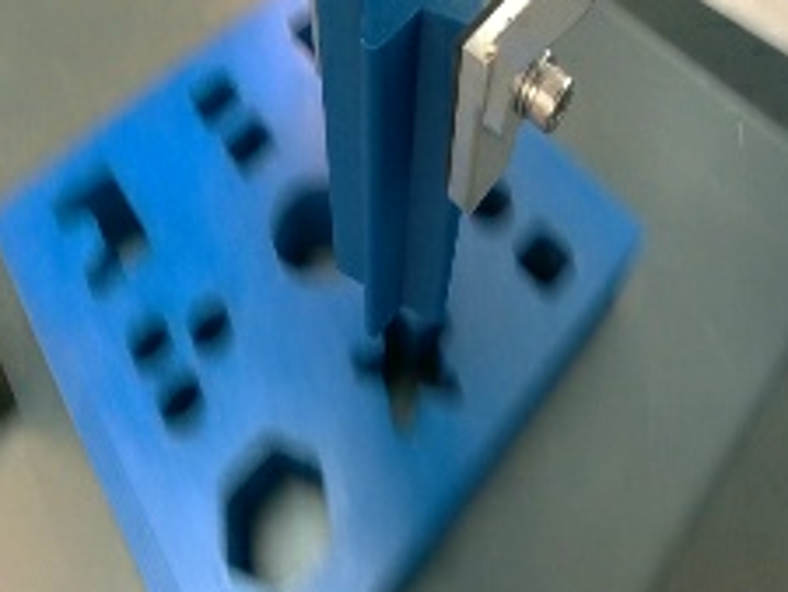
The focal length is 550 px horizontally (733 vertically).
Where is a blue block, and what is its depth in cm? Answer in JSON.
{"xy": [173, 271], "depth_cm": 25.0}
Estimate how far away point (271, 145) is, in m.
0.292
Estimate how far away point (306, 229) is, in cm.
28.8
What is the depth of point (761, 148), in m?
0.329
